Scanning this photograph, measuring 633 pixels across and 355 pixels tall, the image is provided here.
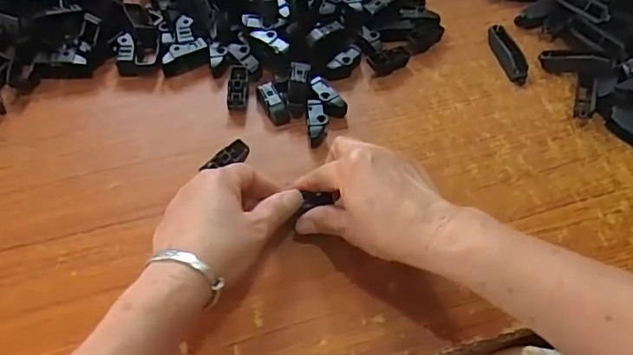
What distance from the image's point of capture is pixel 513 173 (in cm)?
48.1

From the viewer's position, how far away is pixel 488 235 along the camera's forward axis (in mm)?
329

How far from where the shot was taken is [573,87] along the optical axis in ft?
1.769

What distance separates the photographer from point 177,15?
1.806 ft

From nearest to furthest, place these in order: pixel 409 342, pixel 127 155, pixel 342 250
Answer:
pixel 409 342 → pixel 342 250 → pixel 127 155

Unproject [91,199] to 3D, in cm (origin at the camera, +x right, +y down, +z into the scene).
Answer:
(-19.4, 1.9, 45.5)

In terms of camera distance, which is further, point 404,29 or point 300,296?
point 404,29

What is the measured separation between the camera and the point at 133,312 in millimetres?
300

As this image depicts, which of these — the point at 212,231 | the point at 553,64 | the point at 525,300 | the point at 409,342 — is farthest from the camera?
the point at 553,64

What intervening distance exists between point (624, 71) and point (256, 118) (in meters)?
0.364

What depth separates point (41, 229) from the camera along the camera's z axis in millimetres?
434

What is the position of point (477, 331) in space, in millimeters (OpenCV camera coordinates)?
(123, 117, 403)

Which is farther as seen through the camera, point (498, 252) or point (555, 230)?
point (555, 230)

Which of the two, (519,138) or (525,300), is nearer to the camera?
(525,300)

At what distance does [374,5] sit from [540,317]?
369 mm

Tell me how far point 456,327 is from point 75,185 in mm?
341

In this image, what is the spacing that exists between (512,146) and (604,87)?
4.86 inches

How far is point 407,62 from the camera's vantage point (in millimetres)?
556

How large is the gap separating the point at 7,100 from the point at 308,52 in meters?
0.292

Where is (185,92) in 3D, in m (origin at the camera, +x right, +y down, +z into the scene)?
(-0.130, -0.085, 0.525)

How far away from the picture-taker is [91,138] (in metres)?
0.490

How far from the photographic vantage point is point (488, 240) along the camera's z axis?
1.072 ft

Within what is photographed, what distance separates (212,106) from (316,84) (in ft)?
0.340
